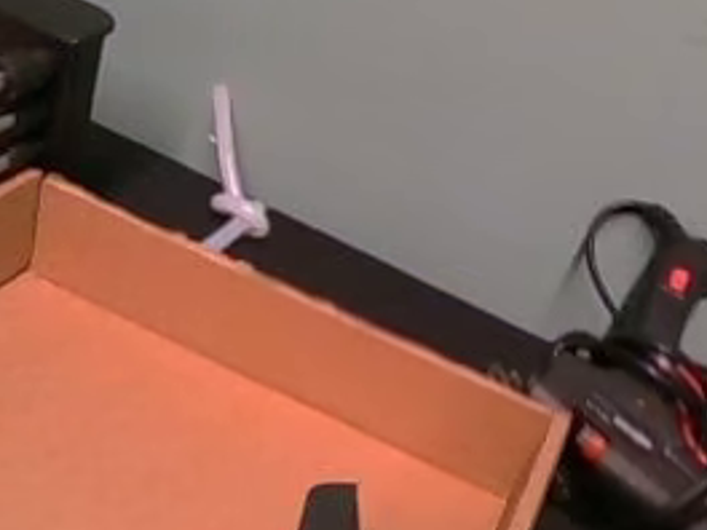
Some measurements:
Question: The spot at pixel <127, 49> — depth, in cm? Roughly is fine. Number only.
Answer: 49

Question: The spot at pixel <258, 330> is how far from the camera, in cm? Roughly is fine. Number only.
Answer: 37

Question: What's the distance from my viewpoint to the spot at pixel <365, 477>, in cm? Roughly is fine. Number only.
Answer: 35

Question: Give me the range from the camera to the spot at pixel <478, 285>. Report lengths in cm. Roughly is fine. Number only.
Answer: 45

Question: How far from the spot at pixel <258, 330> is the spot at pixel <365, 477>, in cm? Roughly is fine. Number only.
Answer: 6

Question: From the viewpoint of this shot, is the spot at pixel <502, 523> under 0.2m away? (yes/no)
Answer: no

